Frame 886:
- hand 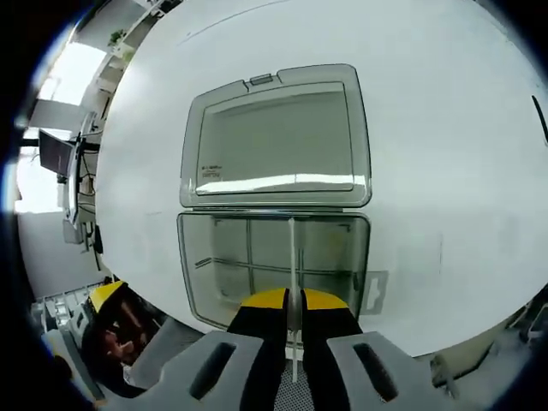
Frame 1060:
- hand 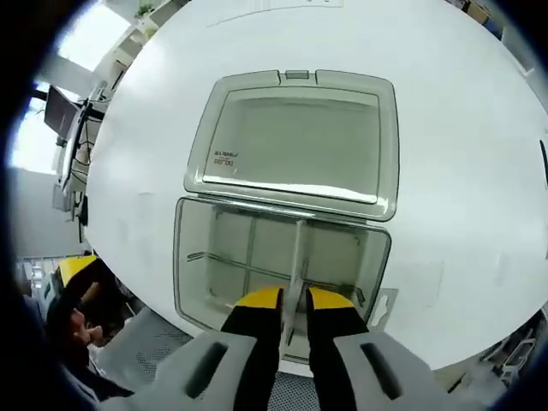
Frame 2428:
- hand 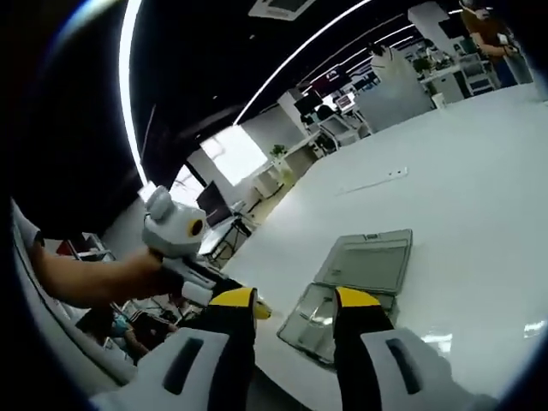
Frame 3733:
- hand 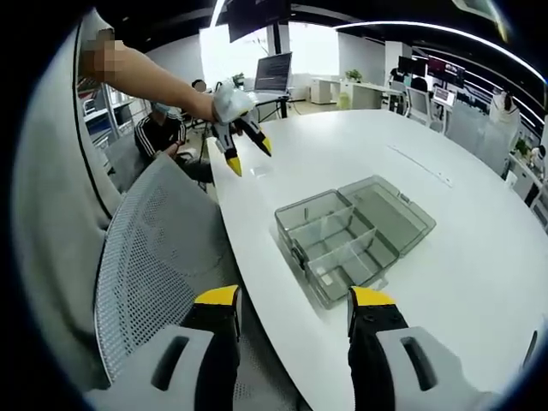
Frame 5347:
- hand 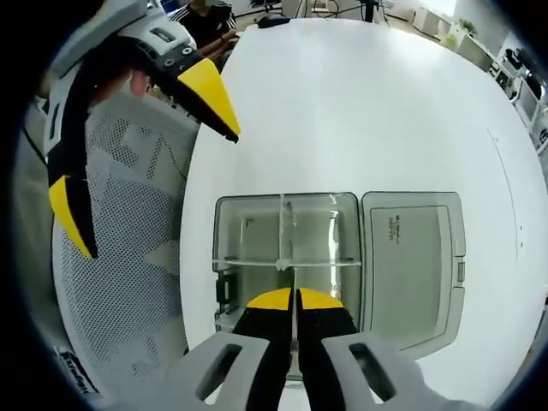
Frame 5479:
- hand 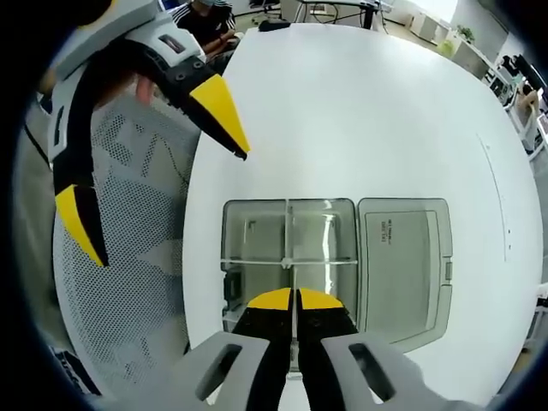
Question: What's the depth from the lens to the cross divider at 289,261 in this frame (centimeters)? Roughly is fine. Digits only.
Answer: 18

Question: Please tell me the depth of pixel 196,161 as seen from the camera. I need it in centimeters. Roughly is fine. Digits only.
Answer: 23

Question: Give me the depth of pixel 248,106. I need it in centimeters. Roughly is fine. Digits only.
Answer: 24

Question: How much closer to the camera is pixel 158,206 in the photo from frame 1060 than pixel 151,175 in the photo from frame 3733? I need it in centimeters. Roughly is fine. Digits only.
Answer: 3

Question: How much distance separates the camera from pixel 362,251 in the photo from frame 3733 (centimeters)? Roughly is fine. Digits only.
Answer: 26

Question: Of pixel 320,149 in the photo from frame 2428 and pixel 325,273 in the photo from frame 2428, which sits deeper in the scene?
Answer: pixel 320,149 in the photo from frame 2428

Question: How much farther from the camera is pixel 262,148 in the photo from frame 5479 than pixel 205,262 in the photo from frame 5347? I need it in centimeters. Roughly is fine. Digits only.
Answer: 4

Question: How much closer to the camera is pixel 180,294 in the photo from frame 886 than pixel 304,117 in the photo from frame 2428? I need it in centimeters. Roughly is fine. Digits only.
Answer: 353

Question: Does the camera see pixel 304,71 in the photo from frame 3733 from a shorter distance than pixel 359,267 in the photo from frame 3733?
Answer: no

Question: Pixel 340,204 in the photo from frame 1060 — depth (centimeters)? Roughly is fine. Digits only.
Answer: 12

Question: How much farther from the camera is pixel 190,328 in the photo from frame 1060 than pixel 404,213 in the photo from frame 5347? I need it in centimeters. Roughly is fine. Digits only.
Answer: 4

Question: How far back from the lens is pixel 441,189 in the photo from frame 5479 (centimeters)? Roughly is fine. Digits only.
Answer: 19

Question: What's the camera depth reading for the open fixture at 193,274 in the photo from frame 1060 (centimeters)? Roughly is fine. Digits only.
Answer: 15

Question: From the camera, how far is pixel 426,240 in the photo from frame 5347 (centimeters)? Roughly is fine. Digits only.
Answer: 14

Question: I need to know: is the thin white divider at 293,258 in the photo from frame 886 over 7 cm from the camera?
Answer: yes

